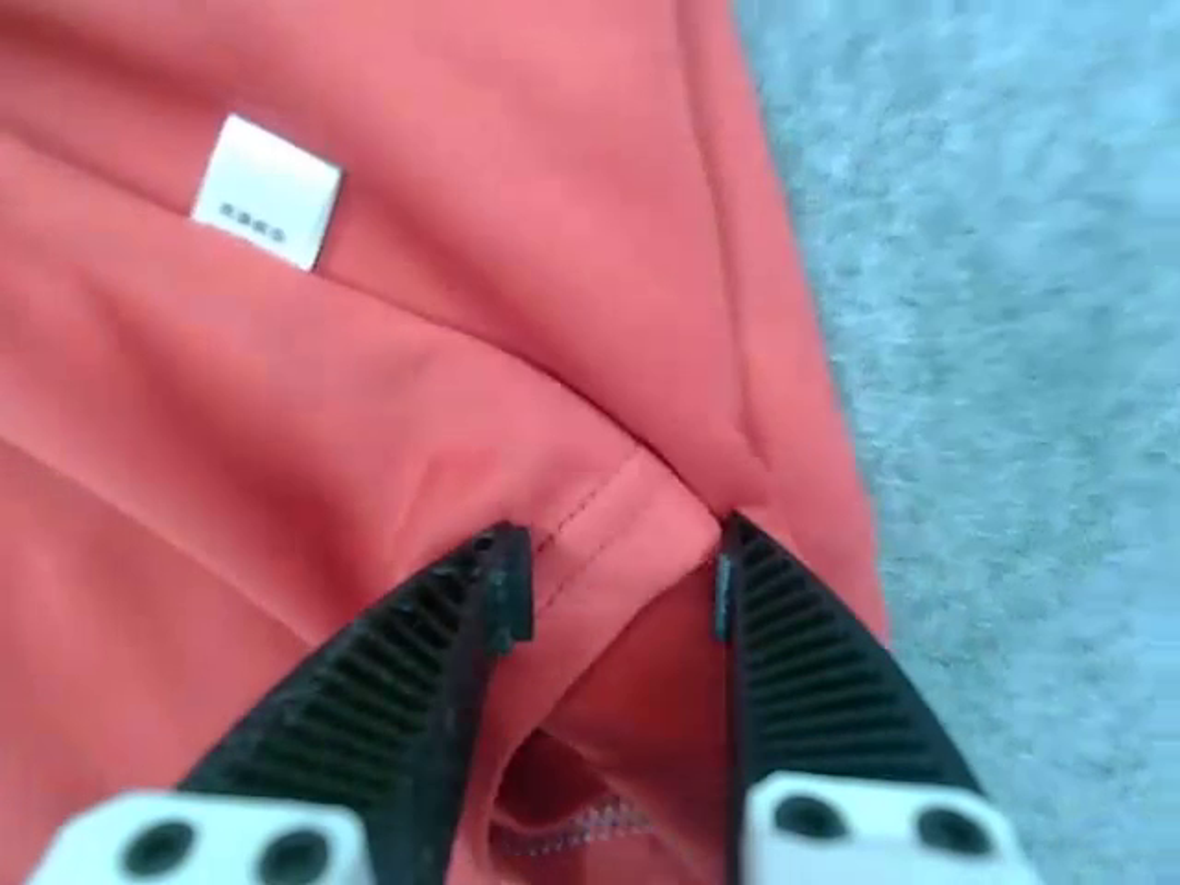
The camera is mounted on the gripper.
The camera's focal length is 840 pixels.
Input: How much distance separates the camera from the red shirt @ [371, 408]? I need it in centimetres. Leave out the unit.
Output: 13.2
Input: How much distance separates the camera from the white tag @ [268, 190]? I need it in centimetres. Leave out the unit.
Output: 12.4
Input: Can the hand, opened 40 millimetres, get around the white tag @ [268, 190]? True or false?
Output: True.
